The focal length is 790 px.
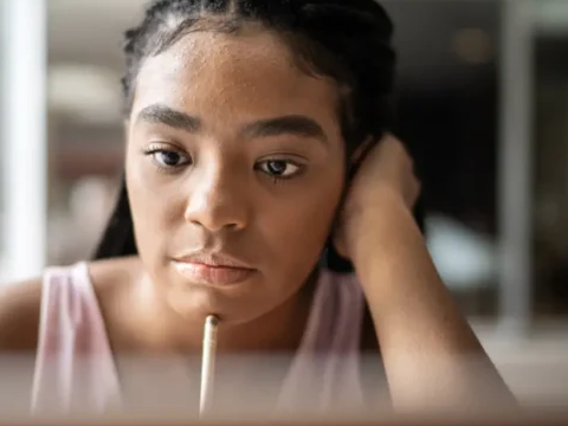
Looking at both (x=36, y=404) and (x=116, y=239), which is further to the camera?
(x=116, y=239)

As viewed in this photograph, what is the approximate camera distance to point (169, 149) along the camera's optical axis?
404 millimetres

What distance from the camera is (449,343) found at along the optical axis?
1.33 feet

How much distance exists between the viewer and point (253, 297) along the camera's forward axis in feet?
1.39

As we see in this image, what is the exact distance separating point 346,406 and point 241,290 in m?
0.14

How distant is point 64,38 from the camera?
0.51 meters

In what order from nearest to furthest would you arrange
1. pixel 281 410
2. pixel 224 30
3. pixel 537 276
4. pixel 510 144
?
pixel 281 410 → pixel 224 30 → pixel 537 276 → pixel 510 144

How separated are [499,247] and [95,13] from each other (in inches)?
34.8

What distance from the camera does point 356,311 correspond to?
1.53 feet

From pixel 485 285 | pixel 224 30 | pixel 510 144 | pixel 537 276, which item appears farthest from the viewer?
pixel 510 144

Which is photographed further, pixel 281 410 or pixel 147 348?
pixel 147 348

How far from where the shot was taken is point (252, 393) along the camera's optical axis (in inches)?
14.3

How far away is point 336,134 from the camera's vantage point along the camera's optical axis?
1.41ft

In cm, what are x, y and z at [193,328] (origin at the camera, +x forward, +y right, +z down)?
(43, -5, 6)

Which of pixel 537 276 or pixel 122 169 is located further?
pixel 537 276

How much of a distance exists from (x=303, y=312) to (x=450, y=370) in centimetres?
11

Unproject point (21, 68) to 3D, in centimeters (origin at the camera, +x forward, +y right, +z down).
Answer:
(52, -17, -10)

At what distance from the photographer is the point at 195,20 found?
410 mm

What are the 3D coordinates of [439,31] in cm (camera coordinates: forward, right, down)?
(81, 16, -19)

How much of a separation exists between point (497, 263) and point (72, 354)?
2.62 feet

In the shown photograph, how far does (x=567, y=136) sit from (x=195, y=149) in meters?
0.85

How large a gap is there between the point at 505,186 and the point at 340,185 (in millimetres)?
903

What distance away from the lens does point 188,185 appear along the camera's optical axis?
40cm
